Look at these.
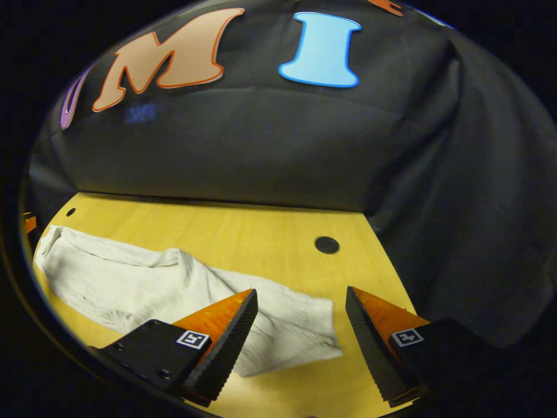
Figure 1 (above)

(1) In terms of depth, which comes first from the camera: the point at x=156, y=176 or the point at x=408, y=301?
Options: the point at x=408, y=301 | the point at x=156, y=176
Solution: the point at x=408, y=301
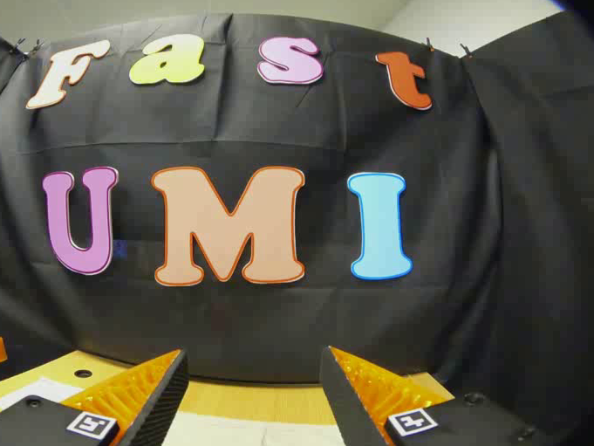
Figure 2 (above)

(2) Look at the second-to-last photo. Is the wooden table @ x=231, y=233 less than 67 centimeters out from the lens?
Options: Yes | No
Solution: Yes
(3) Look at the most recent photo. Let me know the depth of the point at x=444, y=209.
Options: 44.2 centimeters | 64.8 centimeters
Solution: 64.8 centimeters
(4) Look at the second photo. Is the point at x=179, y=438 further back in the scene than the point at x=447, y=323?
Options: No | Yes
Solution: No
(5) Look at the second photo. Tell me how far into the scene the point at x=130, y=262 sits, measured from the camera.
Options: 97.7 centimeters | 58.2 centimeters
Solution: 58.2 centimeters
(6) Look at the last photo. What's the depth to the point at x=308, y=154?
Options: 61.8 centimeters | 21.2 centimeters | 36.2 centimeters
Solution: 61.8 centimeters
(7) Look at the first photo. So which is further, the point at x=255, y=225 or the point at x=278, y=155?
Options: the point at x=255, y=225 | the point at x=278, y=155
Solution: the point at x=255, y=225
